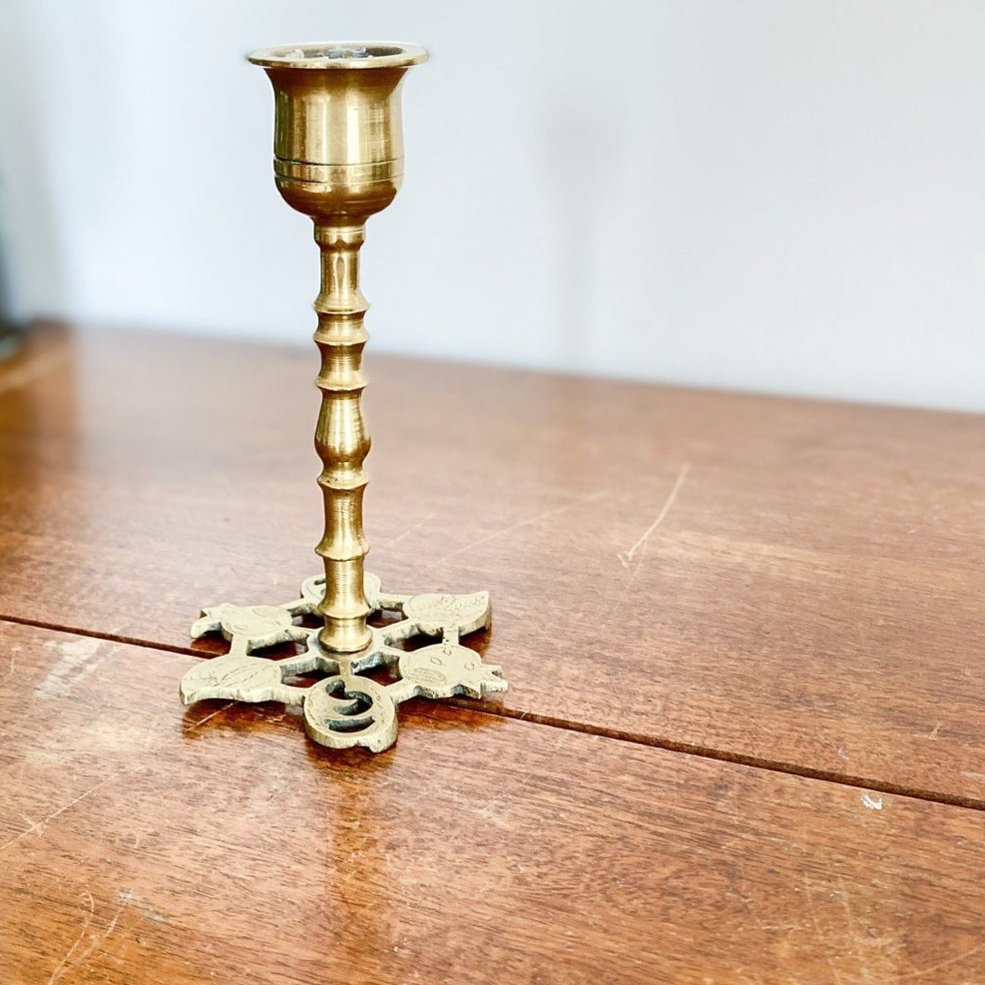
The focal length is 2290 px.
Q: depth of the brass candlestick holder
I need it in centimetres. Reply in plain English.
A: Depth: 47.8 centimetres.
Q: Which thing is bigger actually, the candle socket rim or the brass candlestick holder? Reply in plain English.
A: The brass candlestick holder is larger.
Q: What's the distance to the candle socket rim from the camera position in centimetres? Reply in plain English.
A: The depth is 44.1 centimetres.
